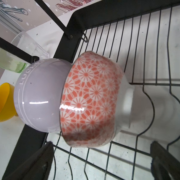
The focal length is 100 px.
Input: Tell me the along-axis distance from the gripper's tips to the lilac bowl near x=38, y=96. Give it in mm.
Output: Looks like 45 millimeters.
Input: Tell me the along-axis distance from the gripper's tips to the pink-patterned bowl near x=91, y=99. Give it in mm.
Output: Looks like 13 millimeters.
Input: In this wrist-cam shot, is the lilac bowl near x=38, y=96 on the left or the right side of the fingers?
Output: Left, as far as I can tell.
